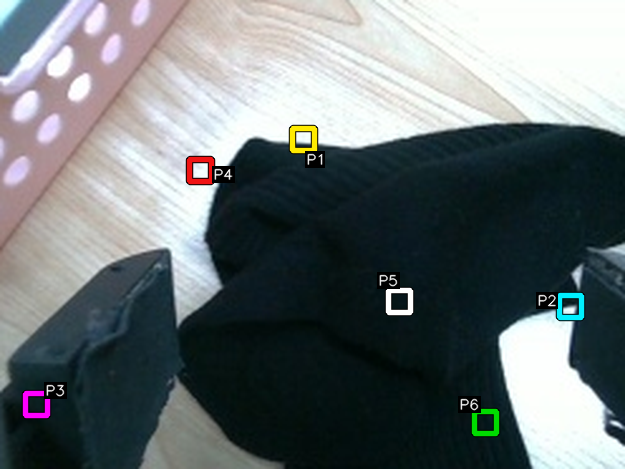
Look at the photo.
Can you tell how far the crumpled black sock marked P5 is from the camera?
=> Approximately 15.3 centimetres.
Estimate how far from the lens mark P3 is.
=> Approximately 6.6 centimetres.
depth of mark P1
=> Approximately 18.6 centimetres.
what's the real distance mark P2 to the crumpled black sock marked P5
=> Approximately 6.6 centimetres.
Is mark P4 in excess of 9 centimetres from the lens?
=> Yes.
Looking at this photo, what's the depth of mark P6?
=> Approximately 16.4 centimetres.
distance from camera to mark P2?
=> Approximately 17.8 centimetres.
